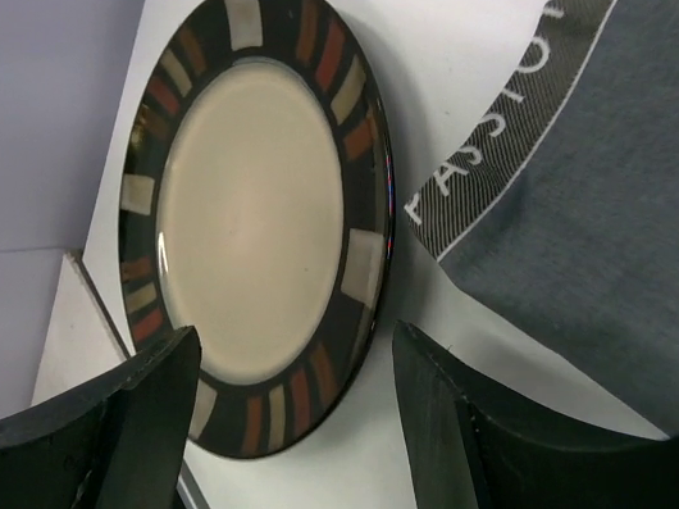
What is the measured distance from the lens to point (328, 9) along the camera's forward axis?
8.06 inches

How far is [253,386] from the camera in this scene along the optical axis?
238mm

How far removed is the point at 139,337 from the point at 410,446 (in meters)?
0.234

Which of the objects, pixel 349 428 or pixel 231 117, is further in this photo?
pixel 231 117

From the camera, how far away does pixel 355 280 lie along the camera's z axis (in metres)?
0.193

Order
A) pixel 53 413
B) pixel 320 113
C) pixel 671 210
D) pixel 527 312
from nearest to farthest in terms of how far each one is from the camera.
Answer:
pixel 53 413, pixel 671 210, pixel 527 312, pixel 320 113

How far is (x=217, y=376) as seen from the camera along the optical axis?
0.262 metres

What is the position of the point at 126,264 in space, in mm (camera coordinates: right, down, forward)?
(-140, 7, 324)

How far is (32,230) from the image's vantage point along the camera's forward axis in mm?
437

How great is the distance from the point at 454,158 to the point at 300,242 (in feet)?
0.279

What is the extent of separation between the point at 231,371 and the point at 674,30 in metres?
0.220

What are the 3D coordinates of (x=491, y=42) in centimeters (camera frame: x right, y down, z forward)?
(5.1, -7.1, 17.4)

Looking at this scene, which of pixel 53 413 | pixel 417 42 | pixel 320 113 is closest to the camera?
pixel 53 413

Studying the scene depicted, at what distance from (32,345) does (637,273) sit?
1.779 feet

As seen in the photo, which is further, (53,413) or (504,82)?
(504,82)

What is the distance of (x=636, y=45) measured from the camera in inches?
5.54

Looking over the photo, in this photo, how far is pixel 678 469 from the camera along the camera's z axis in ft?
0.127

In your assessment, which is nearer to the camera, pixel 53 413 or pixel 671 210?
pixel 53 413

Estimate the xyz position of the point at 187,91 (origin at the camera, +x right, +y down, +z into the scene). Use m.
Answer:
(-0.088, -0.094, 0.292)

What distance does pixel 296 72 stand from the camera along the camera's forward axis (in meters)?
0.230

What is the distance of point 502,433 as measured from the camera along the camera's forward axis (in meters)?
0.072
